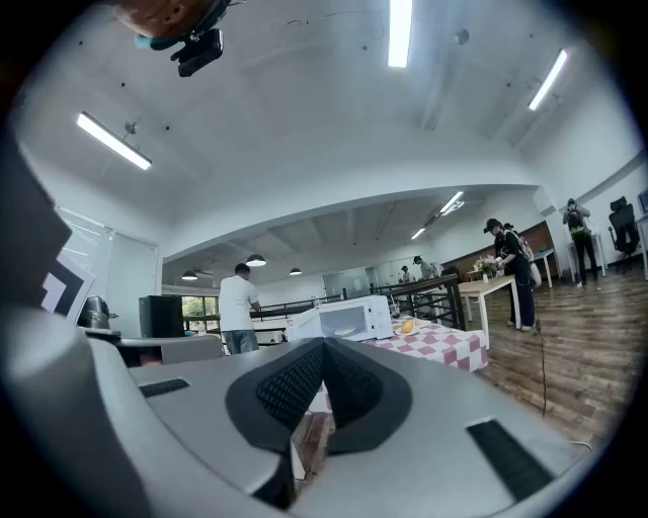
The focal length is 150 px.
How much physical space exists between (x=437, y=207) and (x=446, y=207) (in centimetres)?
26.0

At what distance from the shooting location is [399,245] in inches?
196.66

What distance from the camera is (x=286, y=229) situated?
3.955 meters

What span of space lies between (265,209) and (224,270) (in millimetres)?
3688

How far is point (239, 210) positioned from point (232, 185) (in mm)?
527

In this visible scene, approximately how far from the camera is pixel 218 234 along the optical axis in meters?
2.014

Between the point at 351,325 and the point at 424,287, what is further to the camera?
the point at 424,287

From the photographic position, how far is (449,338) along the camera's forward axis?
0.551 meters

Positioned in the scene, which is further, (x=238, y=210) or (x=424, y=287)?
(x=238, y=210)

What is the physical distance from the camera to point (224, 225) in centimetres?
202.9

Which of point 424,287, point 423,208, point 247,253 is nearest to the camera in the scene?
point 424,287

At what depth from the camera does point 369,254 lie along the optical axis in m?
5.063

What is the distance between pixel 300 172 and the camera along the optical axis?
78.20 inches

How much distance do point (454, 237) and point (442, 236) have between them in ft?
1.356

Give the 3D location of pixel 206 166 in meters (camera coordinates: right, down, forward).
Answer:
(-1.879, -1.446, 1.866)

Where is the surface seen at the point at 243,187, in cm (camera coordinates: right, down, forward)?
(-123.8, -106.9, 208.0)

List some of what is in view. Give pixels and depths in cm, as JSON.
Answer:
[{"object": "microwave", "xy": [344, 318], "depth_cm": 101.5}]

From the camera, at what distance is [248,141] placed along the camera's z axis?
1736mm
